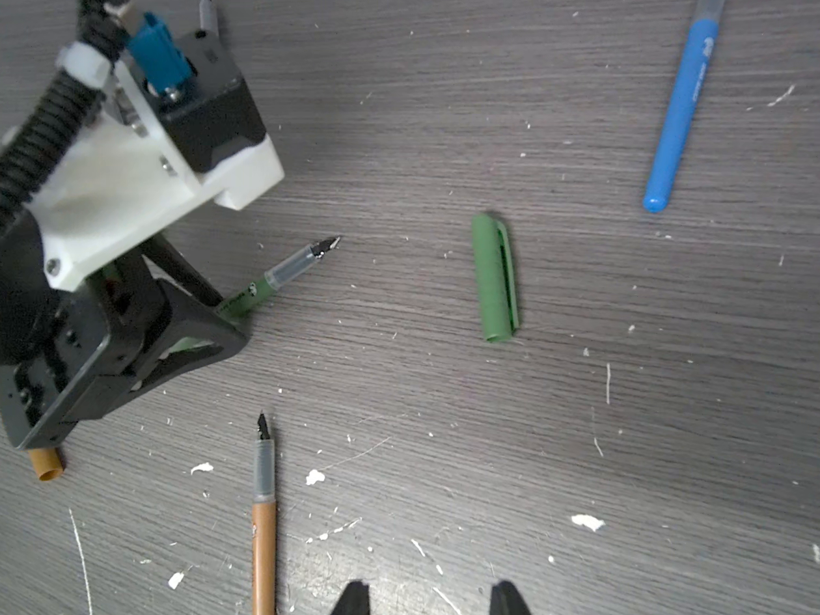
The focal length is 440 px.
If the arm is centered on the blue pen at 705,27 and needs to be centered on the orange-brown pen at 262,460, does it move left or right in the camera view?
left
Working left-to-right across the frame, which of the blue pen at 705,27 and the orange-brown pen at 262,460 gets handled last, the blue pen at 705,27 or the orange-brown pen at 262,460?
the blue pen
